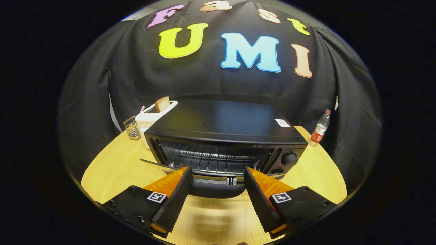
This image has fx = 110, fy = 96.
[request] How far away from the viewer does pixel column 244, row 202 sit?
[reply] 20.1 centimetres
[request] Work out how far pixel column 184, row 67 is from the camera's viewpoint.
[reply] 50.9 centimetres
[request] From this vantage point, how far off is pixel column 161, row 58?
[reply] 46.1 centimetres
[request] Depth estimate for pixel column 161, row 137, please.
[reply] 17.2 centimetres
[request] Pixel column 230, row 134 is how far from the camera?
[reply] 18.0 centimetres
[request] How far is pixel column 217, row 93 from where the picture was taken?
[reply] 59.2 centimetres
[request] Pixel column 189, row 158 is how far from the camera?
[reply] 30.9 centimetres
